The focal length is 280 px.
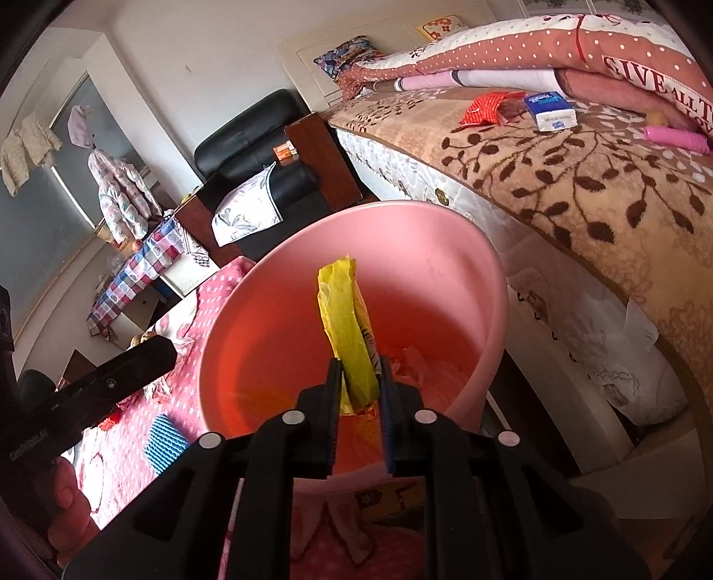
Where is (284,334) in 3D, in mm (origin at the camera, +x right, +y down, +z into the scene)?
(-73, 40, 267)

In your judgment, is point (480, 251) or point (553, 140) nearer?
point (480, 251)

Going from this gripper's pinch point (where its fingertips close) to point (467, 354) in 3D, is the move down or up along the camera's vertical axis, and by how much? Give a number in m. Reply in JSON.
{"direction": "down", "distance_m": 0.030}

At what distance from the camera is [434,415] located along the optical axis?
78 mm

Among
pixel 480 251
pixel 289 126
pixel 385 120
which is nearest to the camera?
pixel 480 251

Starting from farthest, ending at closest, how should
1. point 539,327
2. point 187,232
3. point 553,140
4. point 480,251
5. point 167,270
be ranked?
1. point 167,270
2. point 187,232
3. point 539,327
4. point 553,140
5. point 480,251

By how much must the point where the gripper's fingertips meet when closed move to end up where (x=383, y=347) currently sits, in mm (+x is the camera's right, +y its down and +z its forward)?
(32, 31, 215)

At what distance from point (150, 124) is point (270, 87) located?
0.913 m

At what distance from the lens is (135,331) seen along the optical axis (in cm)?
158.0

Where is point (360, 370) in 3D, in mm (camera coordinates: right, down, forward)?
(1, 30, 107)

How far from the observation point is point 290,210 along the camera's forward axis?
1325 mm

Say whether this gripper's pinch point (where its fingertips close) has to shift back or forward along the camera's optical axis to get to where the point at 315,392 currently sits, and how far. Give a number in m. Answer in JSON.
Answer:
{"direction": "back", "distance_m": 0.036}

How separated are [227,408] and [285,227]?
4.294 feet

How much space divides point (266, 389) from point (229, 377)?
0.039 meters

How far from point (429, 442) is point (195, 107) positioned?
2221mm

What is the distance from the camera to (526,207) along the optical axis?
8.35 inches

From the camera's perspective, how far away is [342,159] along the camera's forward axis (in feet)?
4.124

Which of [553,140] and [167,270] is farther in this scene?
[167,270]

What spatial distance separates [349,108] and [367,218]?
1079mm

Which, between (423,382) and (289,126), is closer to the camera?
(423,382)

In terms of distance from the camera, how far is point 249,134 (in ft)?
4.770

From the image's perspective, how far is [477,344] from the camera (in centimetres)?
23.9

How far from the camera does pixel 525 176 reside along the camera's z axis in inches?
8.43

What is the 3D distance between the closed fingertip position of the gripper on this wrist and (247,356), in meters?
0.142

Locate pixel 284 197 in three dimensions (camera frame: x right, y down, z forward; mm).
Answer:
(-361, -472, 1258)

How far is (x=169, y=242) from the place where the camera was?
4.194ft

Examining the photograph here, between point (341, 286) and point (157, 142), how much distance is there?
7.100 ft
